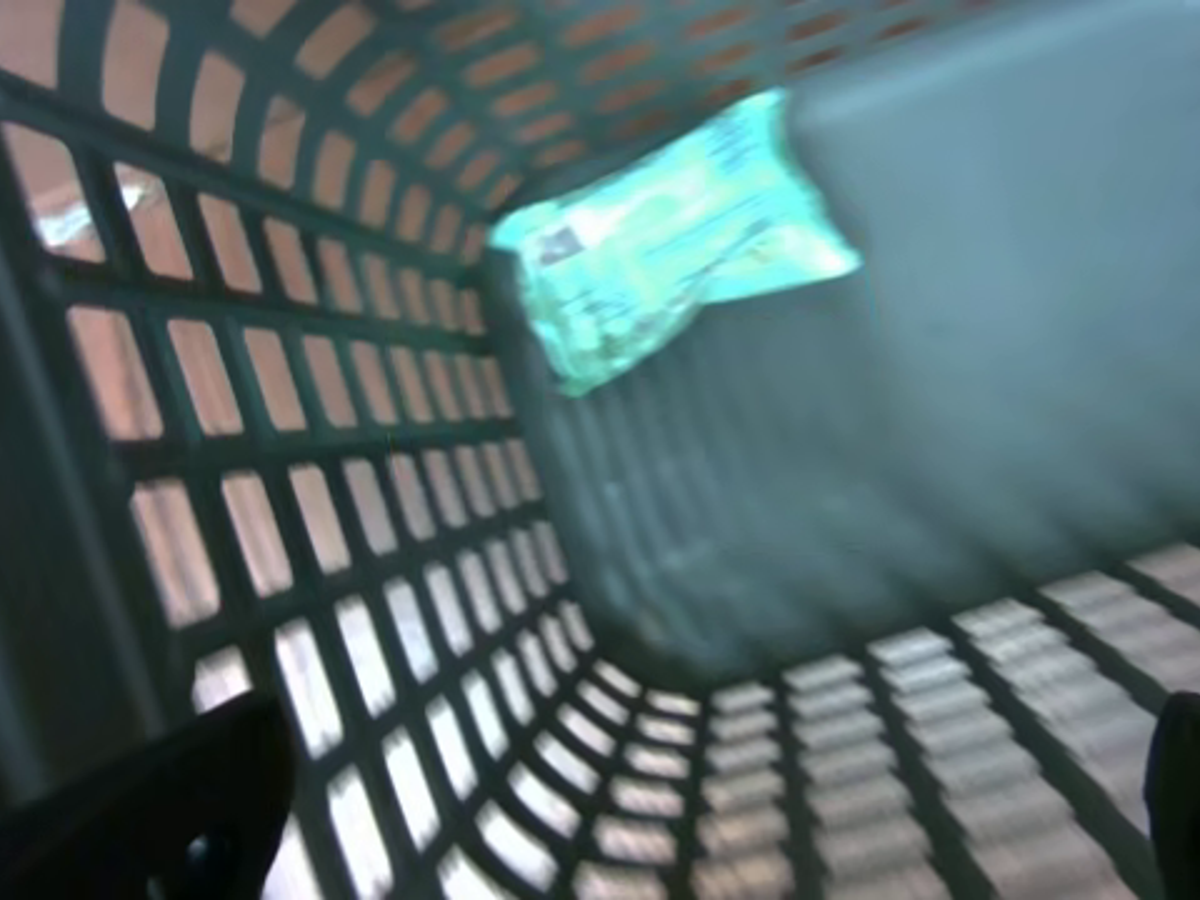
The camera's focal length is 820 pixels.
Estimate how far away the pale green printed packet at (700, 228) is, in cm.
33.9
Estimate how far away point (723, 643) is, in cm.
35.4
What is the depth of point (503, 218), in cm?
33.7
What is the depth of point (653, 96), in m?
0.32
